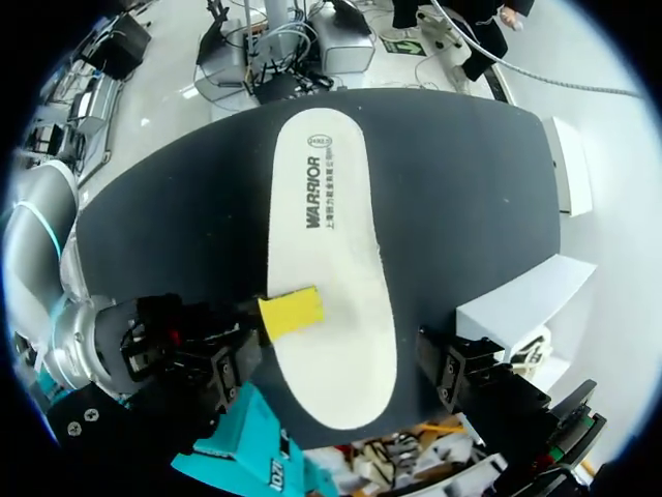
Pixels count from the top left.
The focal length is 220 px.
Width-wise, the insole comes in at 7.2 cm.
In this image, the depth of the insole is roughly 13.3 cm.
